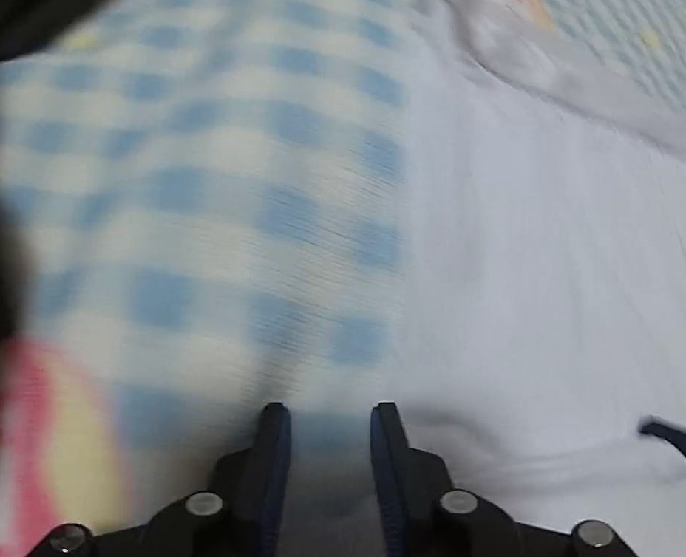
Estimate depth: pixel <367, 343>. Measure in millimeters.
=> Close to 118 millimeters.
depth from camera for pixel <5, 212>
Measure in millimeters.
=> 113 millimeters from the camera.
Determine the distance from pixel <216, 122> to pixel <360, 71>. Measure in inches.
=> approx 2.2 inches
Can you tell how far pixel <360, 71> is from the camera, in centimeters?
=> 14.7 centimeters or so.
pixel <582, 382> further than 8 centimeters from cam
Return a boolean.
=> true
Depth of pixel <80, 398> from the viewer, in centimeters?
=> Approximately 8.9 centimeters.
